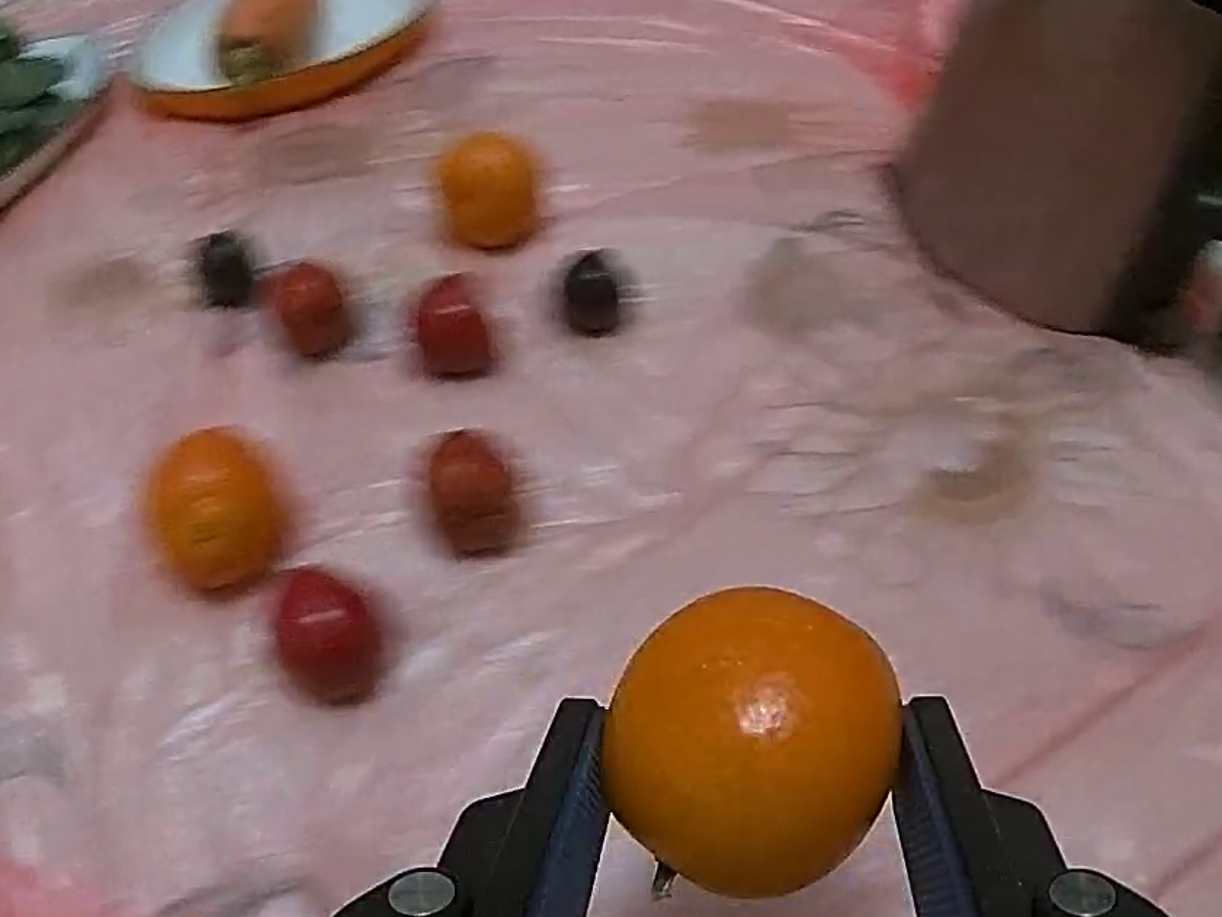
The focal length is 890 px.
**Question:** What's the grasp width for the small orange at pixel (751,736)?
A) 36 mm
B) 9 mm
C) 4 mm
D) 18 mm
**Answer:** A

**Question:** Find the distance between the carrot and the camera.
A) 155 mm
B) 331 mm
**Answer:** B

**Question:** Estimate the real-world distance between the red apple at pixel (323,625) and the carrot at pixel (268,28).
A) 143 mm
B) 645 mm
C) 304 mm
**Answer:** C

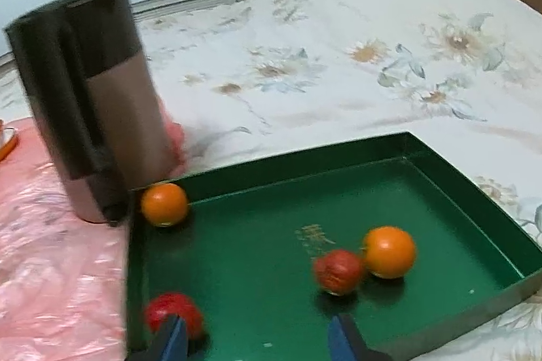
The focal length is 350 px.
**Question:** What's the grasp width for the red fruit at pixel (338,271)?
A) 19 mm
B) 32 mm
**Answer:** B

**Question:** Find the distance between the red fruit at pixel (338,271) and the camera.
A) 215 mm
B) 425 mm
**Answer:** A

**Question:** Estimate the real-world distance between the green tray at pixel (250,237) and the red fruit at pixel (338,271).
A) 27 mm
B) 51 mm
C) 98 mm
**Answer:** C

